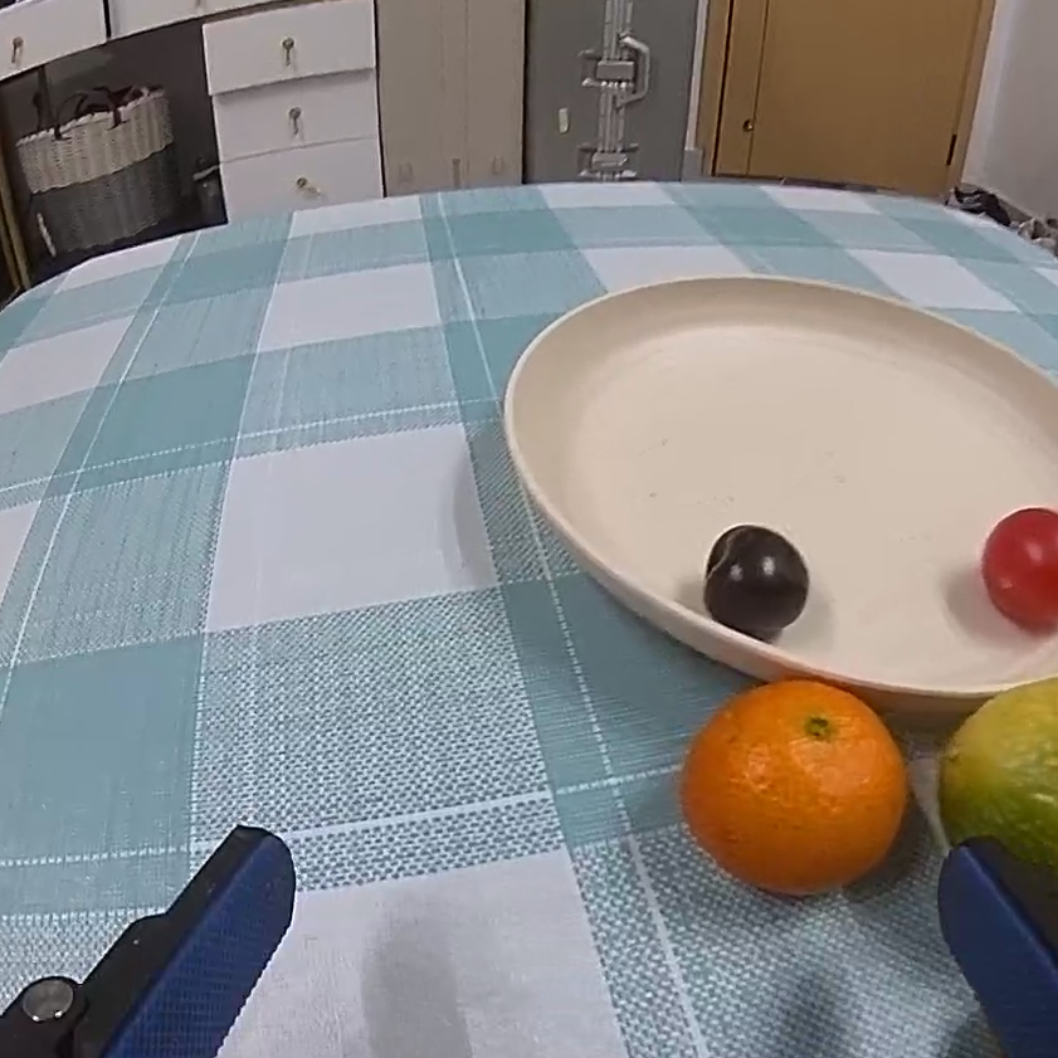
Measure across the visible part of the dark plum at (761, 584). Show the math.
Physical size ≈ 2.8 cm
Opposite edges: (708, 558), (804, 606)
Size in the image = √((804 − 708)² + (606 − 558)²) = 107 px
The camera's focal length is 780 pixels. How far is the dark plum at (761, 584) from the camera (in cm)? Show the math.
Distance from the camera = focal length × physical size / size in the image = 780 × 2.8 / 107 = 20.4 cm
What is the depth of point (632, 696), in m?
0.199
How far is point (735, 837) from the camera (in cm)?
14.5
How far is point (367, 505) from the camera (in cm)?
24.5
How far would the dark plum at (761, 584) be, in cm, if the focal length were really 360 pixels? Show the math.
Distance from the camera = focal length × physical size / size in the image = 360 × 2.8 / 107 = 9.4 cm
